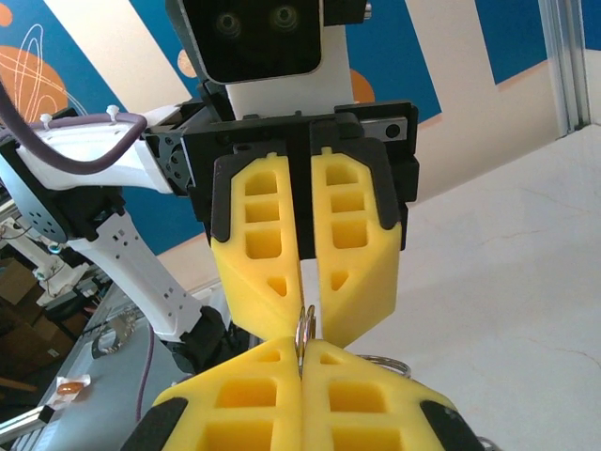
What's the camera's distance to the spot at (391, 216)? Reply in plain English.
The spot at (391, 216) has a depth from the camera of 11.1 cm.
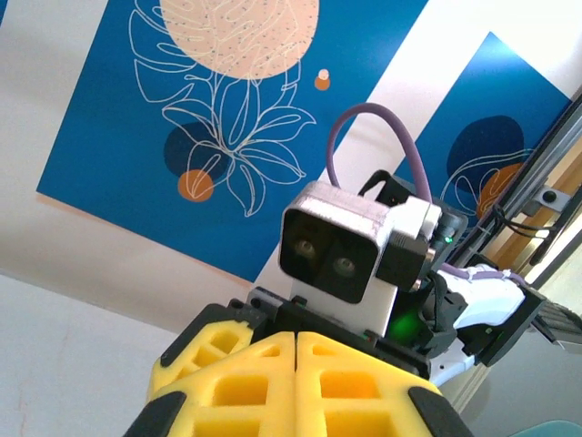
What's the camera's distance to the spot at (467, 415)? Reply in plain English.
The spot at (467, 415) has a depth from the camera of 188.8 cm.
